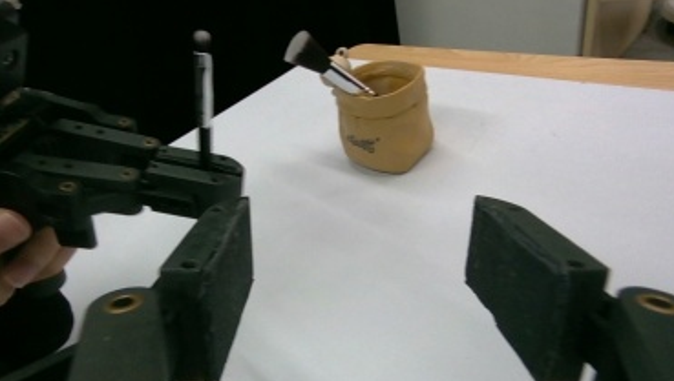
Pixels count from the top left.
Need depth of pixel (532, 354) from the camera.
It's about 7.5 cm away.

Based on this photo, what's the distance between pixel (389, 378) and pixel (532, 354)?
Looks like 15.6 cm.

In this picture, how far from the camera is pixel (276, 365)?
I'd estimate 23.7 cm.

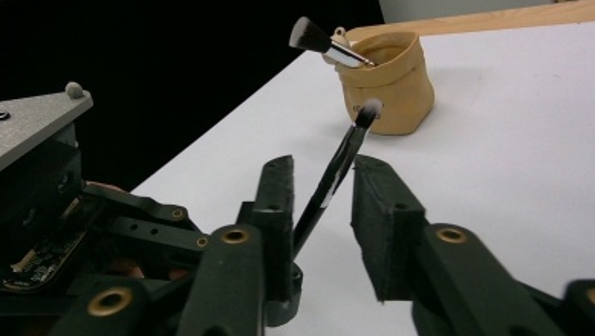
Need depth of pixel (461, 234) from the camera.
It's about 7.1 cm away.

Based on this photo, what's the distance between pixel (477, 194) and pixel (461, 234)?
Looks like 18.7 cm.

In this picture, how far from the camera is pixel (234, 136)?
I'd estimate 48.5 cm.

